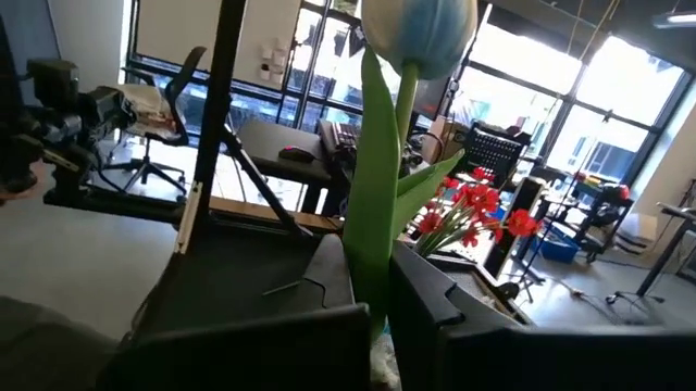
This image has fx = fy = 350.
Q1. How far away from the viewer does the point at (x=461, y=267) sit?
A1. roughly 984 millimetres

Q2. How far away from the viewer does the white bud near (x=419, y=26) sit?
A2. roughly 106 millimetres

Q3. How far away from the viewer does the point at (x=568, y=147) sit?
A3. roughly 3680 millimetres

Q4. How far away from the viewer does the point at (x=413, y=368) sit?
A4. roughly 74 millimetres

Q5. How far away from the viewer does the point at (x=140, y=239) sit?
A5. roughly 2159 millimetres

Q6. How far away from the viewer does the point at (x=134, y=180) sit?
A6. roughly 2551 millimetres

